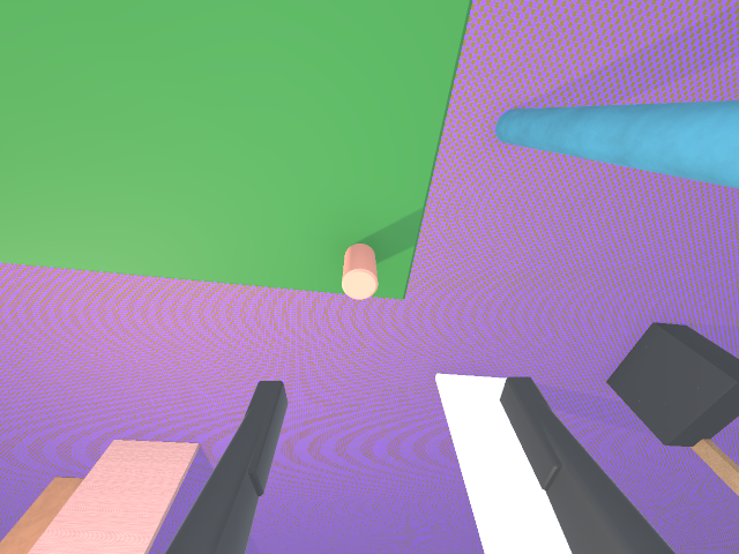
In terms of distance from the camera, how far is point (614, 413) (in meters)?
1.552

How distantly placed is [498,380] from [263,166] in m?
1.489

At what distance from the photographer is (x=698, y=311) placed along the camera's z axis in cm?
120.7

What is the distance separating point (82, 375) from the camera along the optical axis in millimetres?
1296

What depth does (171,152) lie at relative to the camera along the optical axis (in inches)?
5.96

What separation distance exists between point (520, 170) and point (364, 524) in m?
2.617

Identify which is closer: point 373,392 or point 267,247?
point 267,247

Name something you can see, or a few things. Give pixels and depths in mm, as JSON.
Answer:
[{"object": "cylinder", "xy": [359, 271], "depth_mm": 149}]

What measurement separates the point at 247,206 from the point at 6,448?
2.568 metres

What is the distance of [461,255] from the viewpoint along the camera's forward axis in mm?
1044

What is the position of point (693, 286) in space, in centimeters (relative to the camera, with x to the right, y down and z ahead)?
(130.9, 4.0, 114.4)

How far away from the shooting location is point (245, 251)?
0.181 meters

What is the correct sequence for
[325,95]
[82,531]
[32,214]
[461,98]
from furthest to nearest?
[82,531] > [461,98] > [32,214] > [325,95]

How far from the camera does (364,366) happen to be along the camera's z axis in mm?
1317

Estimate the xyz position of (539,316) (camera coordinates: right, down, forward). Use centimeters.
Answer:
(72.1, 16.9, 119.9)

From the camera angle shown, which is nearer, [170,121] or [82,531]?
[170,121]

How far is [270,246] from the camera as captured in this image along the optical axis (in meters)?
0.180

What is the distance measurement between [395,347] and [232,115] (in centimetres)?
120.4
